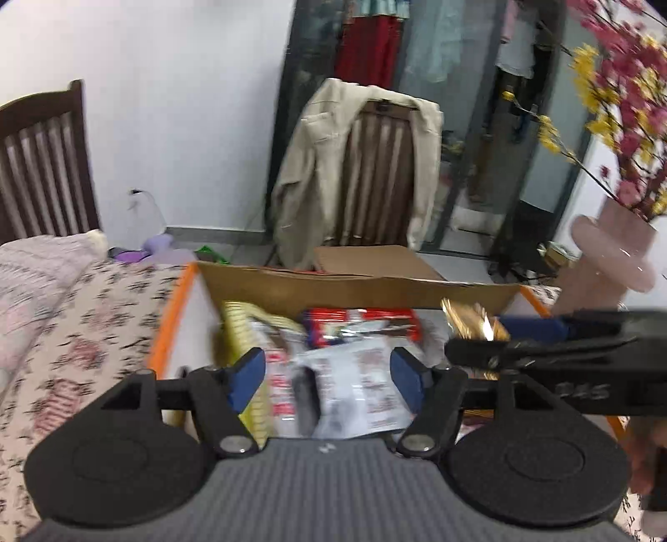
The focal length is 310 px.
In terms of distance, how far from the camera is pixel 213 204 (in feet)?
4.916

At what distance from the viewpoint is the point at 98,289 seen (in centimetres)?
26.1

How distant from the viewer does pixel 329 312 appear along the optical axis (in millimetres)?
261

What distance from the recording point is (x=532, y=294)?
0.272m

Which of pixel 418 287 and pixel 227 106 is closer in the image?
pixel 418 287

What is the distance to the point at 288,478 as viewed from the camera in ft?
0.161

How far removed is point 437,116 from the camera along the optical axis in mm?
913

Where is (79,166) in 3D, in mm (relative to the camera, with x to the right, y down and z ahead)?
(-673, -299, 601)

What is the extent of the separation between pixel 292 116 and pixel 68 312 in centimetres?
138.0

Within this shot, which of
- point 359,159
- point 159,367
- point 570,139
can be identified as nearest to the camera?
point 159,367

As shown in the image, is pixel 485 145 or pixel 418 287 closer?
pixel 418 287

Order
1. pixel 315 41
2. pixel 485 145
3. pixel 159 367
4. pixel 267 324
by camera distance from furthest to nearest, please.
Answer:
1. pixel 485 145
2. pixel 315 41
3. pixel 267 324
4. pixel 159 367

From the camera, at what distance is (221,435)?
6.1 cm

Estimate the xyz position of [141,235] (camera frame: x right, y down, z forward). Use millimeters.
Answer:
(-834, -184, 1202)

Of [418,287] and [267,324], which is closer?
[267,324]

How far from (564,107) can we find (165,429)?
2.580 meters

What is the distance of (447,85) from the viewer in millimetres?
1757

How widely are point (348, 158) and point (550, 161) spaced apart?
1847 mm

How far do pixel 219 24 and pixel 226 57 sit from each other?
0.590 feet

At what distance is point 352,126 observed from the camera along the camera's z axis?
0.878 meters

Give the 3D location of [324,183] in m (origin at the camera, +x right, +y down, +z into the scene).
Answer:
(-0.012, -0.276, 0.897)

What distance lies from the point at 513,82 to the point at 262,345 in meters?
3.240

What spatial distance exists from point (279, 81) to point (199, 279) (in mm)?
1372
